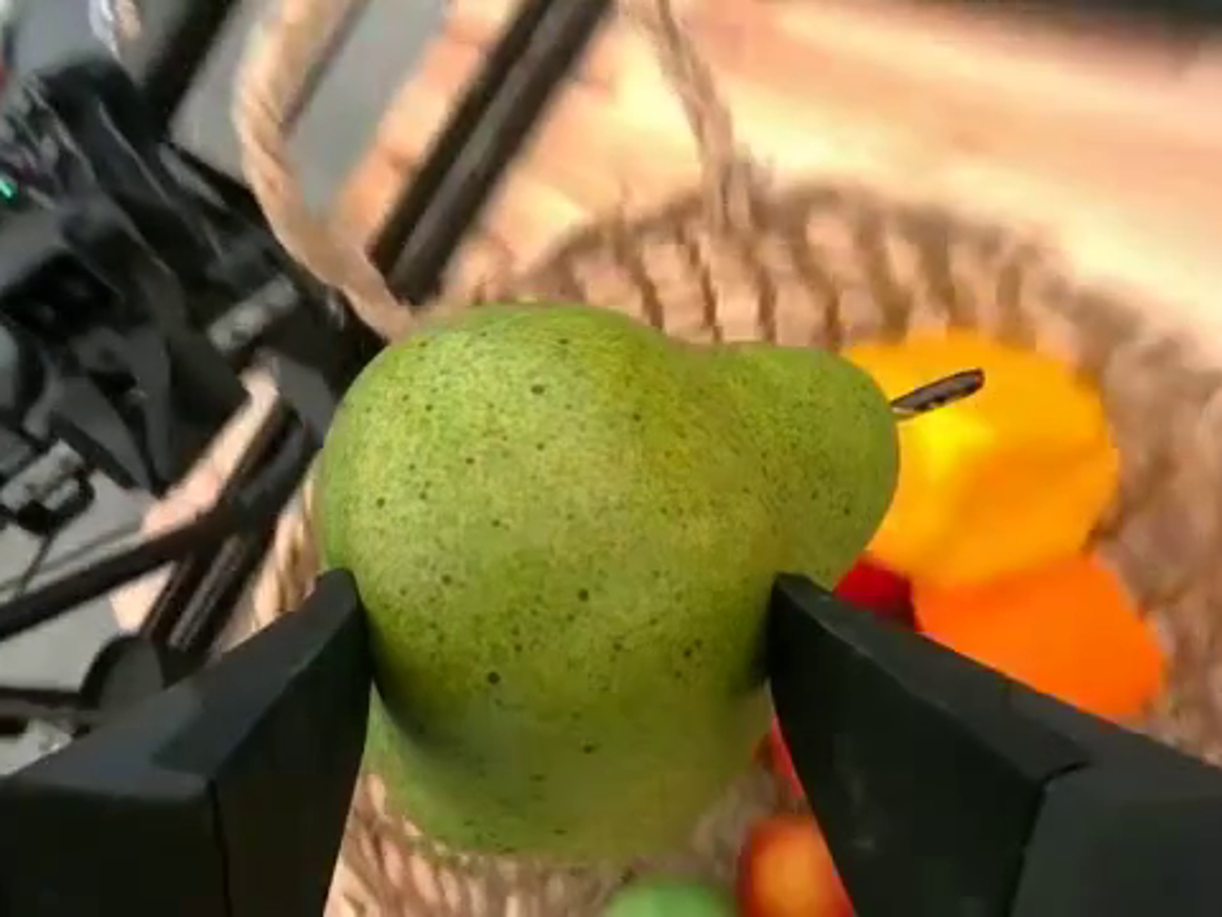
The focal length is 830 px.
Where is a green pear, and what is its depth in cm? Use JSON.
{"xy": [584, 561], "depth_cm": 9.4}
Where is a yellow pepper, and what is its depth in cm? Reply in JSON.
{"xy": [1004, 459], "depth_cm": 23.3}
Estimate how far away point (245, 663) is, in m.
0.078
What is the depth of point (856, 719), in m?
0.083
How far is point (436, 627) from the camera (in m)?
0.096
